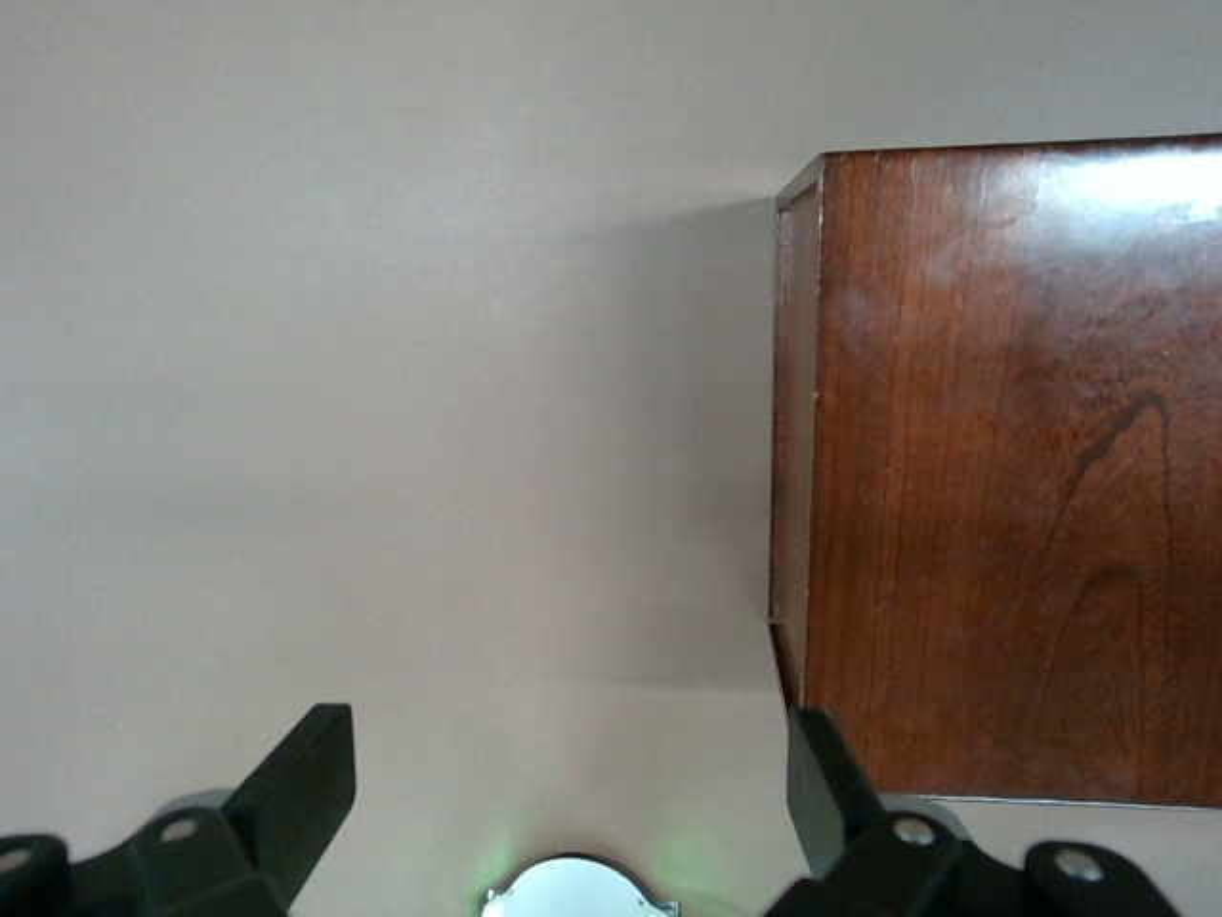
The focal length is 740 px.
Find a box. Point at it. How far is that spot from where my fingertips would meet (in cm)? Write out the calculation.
Where the fingertips would meet: at (570, 746), depth ≈ 16.4 cm
Box: at (1012, 480), depth ≈ 36.5 cm
Ahead = object depth - fingertip depth = 36.5 - 16.4 = 20.1 cm
Right of the fingertips ≈ 20.7 cm
Down from the fingertips ≈ -5.5 cm
Total distance = √(ahead² + right² + down²) = √(20.1² + 20.7² + (-5.5)²) = 29.4 cm
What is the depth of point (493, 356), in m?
0.594
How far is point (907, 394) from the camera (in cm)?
36.0
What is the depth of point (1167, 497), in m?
0.359
